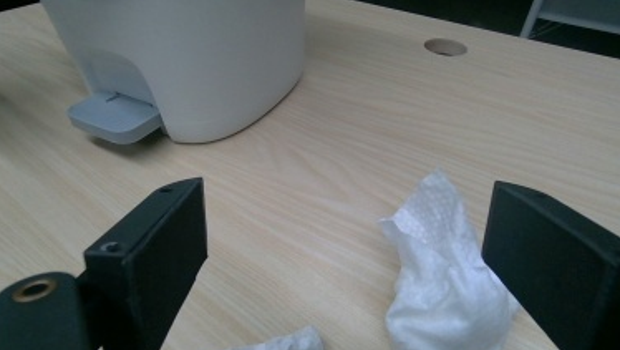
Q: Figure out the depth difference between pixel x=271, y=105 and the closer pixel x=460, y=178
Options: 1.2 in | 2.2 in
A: 2.2 in
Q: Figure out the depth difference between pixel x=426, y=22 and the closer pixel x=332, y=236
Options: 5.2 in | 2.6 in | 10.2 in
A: 10.2 in
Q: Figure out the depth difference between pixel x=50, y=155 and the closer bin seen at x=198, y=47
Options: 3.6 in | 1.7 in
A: 1.7 in
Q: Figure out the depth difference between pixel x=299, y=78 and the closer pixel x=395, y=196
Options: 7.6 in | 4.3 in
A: 4.3 in
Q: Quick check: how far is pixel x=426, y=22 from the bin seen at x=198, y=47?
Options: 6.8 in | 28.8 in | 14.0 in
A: 14.0 in
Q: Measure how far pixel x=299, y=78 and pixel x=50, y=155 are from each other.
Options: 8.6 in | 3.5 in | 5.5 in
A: 8.6 in
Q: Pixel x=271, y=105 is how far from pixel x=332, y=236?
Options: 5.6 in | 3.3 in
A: 5.6 in
